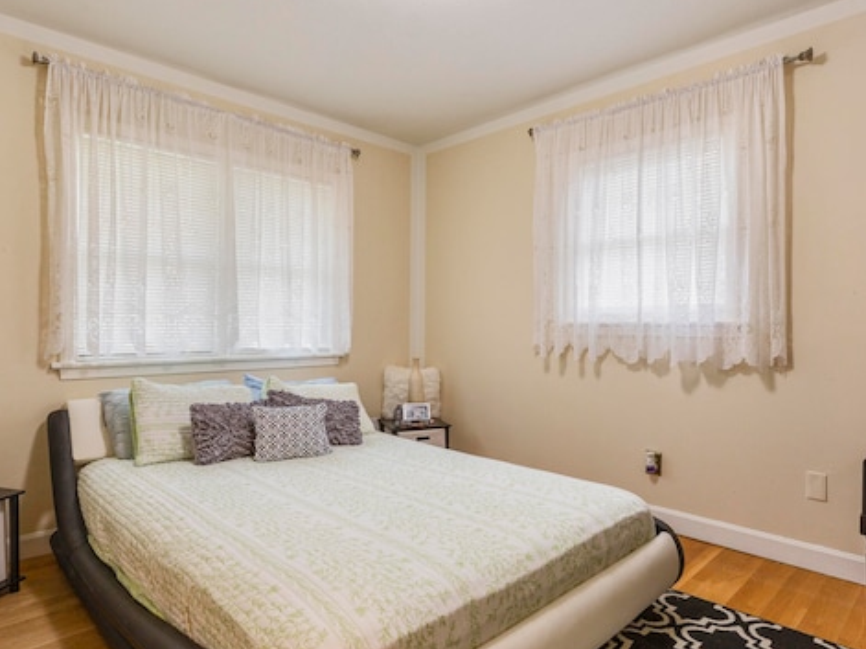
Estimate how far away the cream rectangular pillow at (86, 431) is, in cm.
274.6
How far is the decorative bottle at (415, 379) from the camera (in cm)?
405.5
